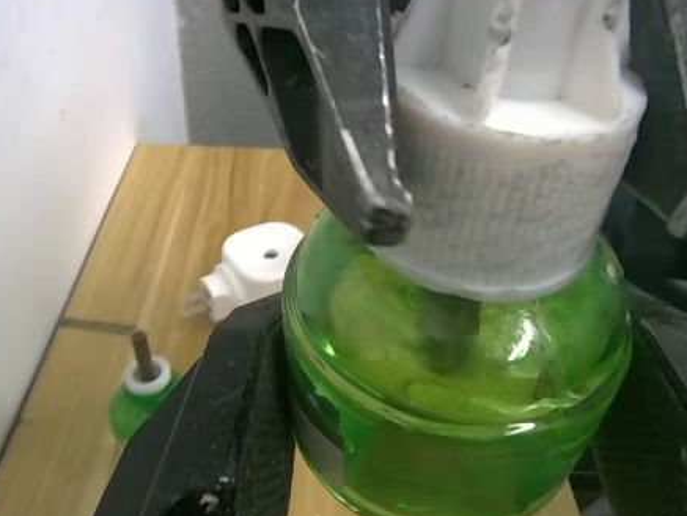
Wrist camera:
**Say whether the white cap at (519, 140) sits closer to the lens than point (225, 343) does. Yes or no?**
Yes

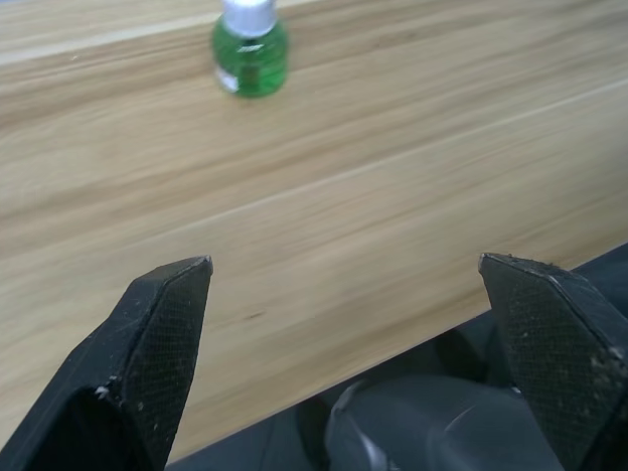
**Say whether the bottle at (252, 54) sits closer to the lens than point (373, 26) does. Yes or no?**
Yes

